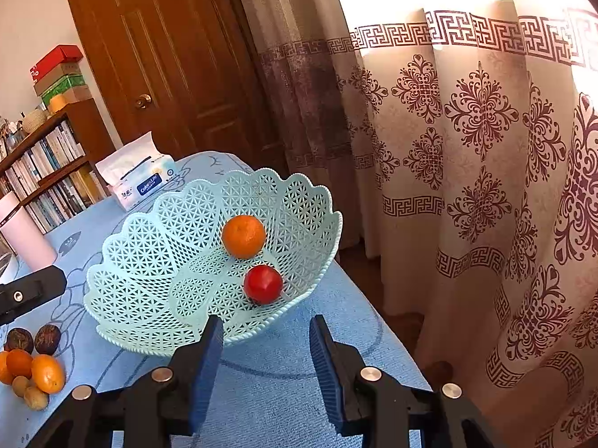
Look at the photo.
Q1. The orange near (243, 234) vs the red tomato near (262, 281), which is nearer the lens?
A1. red tomato

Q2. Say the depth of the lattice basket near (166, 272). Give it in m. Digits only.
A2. 0.260

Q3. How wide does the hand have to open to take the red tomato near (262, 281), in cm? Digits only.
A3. 2.8

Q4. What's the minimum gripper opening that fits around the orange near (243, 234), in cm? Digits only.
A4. 3.8

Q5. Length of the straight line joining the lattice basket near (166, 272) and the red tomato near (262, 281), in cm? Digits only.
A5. 11.4

